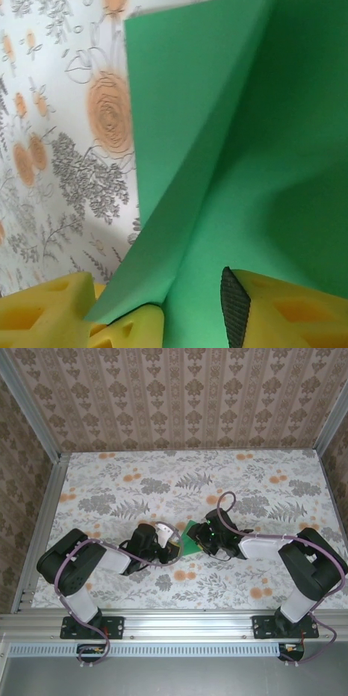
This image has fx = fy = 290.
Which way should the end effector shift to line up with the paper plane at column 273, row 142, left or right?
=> That's right.
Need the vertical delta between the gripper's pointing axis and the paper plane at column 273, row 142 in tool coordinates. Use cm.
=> That's 4.1 cm up, gripper frame.
